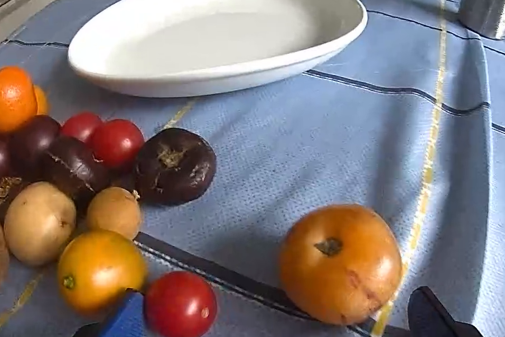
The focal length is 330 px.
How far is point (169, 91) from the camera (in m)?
0.177
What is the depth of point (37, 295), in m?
0.122
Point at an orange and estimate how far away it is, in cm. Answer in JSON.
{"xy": [8, 100], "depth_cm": 14.4}
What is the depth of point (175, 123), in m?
0.196
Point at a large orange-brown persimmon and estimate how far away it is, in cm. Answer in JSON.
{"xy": [340, 255], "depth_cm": 10.1}
